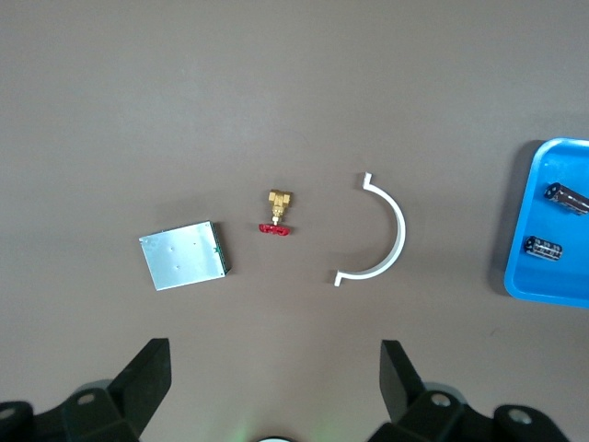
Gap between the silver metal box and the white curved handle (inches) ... 7.2
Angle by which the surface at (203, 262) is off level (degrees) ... 1
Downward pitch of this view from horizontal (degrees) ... 79
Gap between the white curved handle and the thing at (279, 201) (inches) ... 4.4
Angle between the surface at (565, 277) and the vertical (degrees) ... 89
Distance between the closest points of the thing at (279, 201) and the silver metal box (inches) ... 3.8
